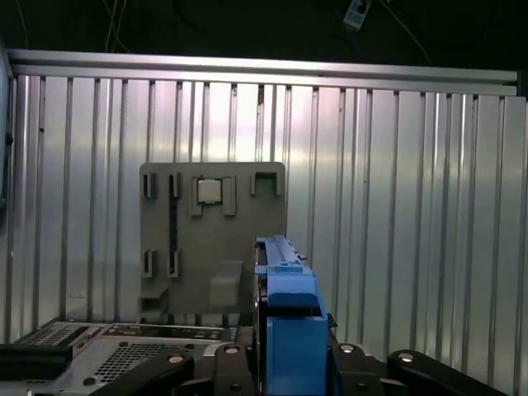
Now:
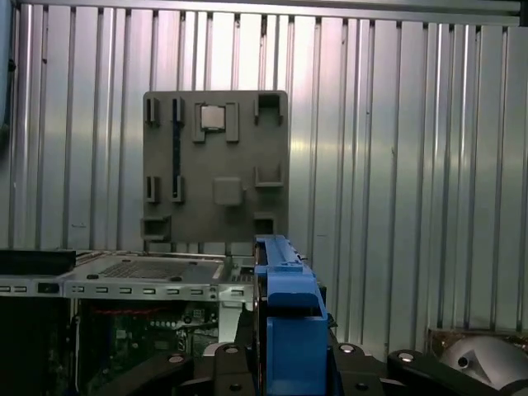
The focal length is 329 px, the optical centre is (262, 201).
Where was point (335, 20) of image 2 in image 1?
[332, 89]
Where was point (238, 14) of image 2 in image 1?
[234, 84]
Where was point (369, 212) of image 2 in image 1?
[365, 282]
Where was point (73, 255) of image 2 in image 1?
[69, 351]
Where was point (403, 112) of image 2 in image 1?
[400, 182]
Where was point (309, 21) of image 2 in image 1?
[306, 90]
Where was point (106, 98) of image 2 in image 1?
[102, 169]
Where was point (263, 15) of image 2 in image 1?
[260, 84]
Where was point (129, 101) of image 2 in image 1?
[126, 172]
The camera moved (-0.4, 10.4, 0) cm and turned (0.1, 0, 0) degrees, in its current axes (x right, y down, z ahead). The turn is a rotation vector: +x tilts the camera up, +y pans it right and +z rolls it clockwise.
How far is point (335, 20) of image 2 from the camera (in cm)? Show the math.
In image 1: (332, 89)
Lens distortion: small
Without the rotation = (332, 89) rotated by (-0.1, 0, 0) degrees = (332, 90)
Shift in y = 90 - 20 = 70 px
Pixels from centre = 90 - 201 = -111 px
Depth = (focal length × move down - pixels from centre × move ahead) / shift = (329 × 10.4 - (-111) × 0) / 70 = (3421.6 - 0) / 70 = 3421.6 / 70 = 48.9 cm
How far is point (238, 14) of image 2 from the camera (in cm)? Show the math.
In image 1: (234, 84)
Lens distortion: small
Without the rotation = (234, 84) rotated by (-0.1, 0, 0) degrees = (234, 85)
Shift in y = 85 - 14 = 71 px
Pixels from centre = 85 - 201 = -116 px
Depth = (focal length × move down - pixels from centre × move ahead) / shift = (329 × 10.4 - (-116) × 0) / 71 = (3421.6 - 0) / 71 = 3421.6 / 71 = 48.2 cm
